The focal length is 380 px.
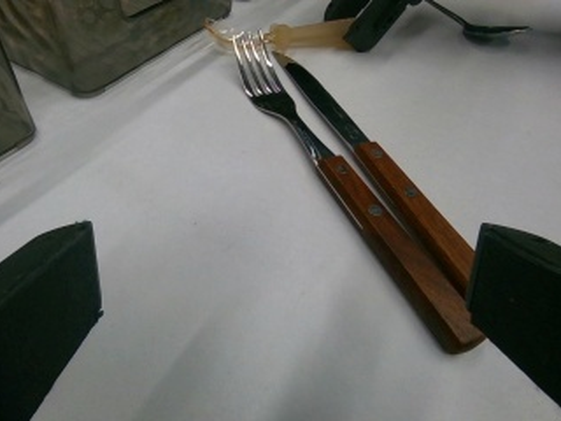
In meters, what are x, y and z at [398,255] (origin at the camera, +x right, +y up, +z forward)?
(0.045, -0.017, 0.151)

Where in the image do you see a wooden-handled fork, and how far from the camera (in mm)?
(333, 167), 179 mm

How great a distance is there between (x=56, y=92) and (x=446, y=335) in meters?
0.219

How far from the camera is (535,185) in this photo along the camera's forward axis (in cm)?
20.9

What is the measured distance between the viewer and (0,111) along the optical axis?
0.501 ft

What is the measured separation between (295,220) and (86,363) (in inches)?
3.79

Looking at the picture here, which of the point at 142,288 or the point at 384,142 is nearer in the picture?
the point at 142,288

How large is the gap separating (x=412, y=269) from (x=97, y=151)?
149 millimetres

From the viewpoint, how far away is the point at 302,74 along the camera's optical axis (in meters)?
0.240

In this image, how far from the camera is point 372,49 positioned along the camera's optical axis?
28.2cm

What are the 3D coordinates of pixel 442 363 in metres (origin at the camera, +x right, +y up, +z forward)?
(0.056, -0.053, 0.137)

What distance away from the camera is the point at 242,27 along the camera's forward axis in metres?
0.277

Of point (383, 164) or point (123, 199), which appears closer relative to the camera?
point (123, 199)

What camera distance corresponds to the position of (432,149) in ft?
0.706

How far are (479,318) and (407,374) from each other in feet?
0.175

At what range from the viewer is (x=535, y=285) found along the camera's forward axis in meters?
0.073

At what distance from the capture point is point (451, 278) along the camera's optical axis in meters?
0.151

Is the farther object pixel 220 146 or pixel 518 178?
pixel 518 178
